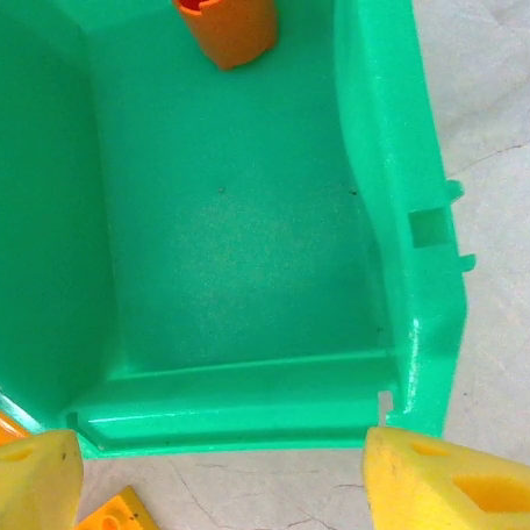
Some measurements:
### Figure out the three-component gripper-frame offset to the green container near [193, 256]. (in mm) Number only. Use signs: + is right and down and forward.
-9, -3, 95

### After a 120 millimetres push forward along its pointing axis, is the end effector still shy of the yellow lego near [121, 529]? Answer yes or no.
no

### Alignment to the yellow lego near [121, 529], two components please: lateral and vertical. (in mm) Number only. Use signs: + is right and down.
-37, 93

